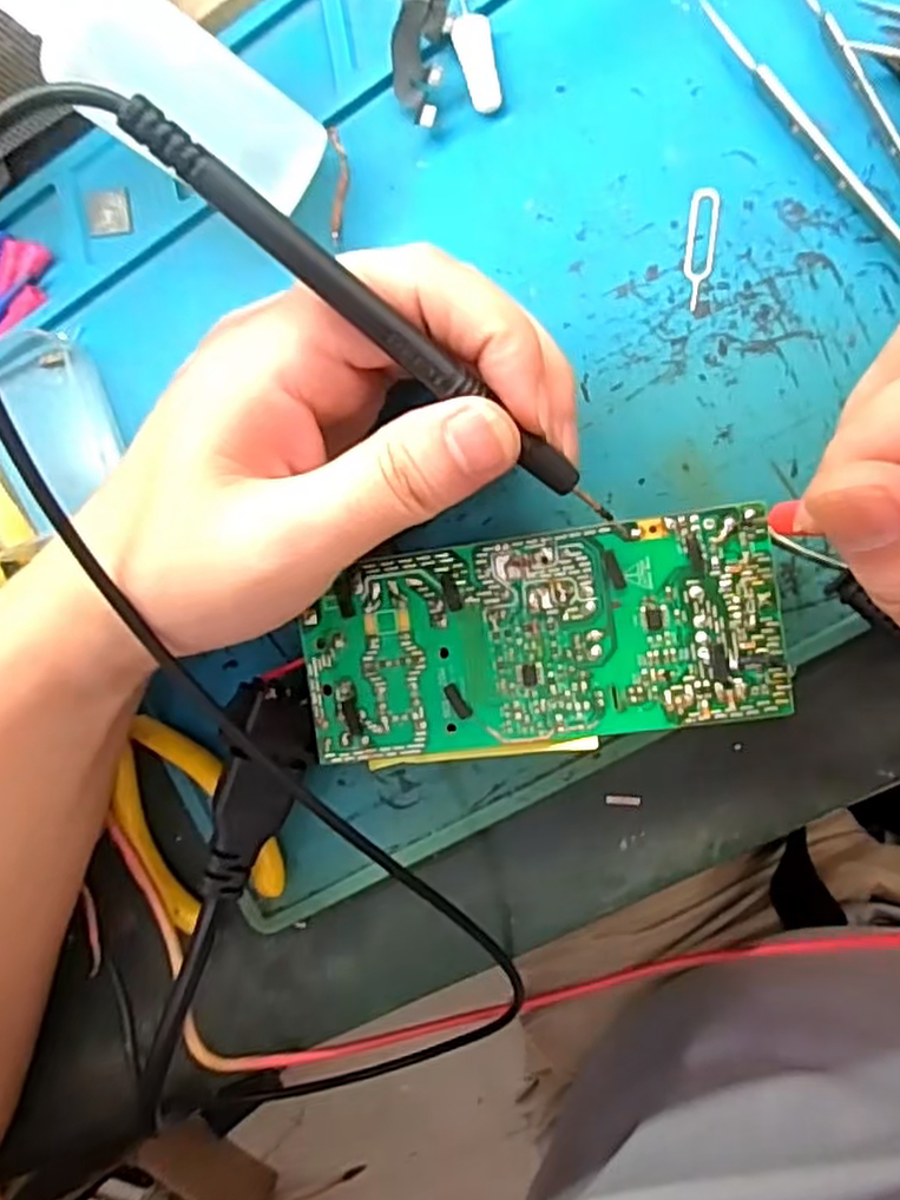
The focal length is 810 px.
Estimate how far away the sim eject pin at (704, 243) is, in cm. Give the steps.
Edge pixels: (707, 187), (693, 315)
Real size ≈ 3.7 cm
Size in the image = sqrt((707 - 693)^2 + (315 - 187)^2) = 129 px
Distance from the camera = focal length * real size / size in the image = 810 * 3.7 / 129 = 23.2 cm
